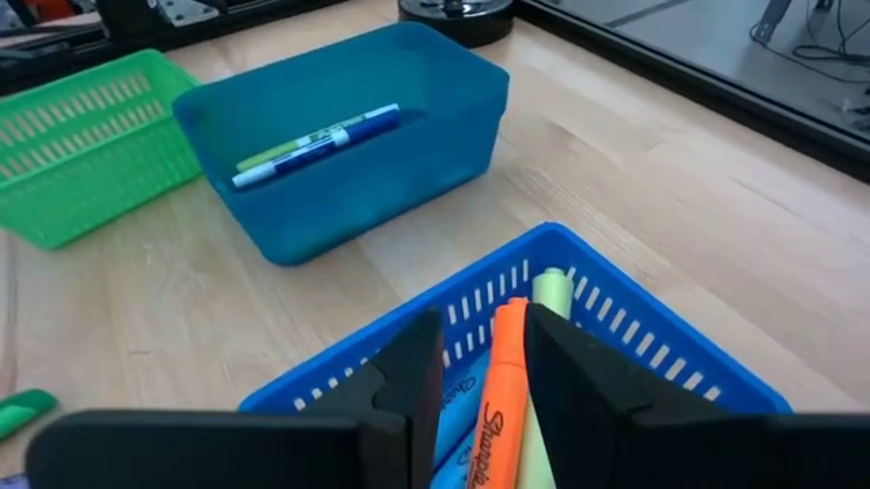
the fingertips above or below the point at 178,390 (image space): above
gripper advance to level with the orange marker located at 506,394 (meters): 0.04
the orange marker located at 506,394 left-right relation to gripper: right
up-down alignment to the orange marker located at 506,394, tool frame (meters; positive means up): -0.06
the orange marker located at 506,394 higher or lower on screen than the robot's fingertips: lower
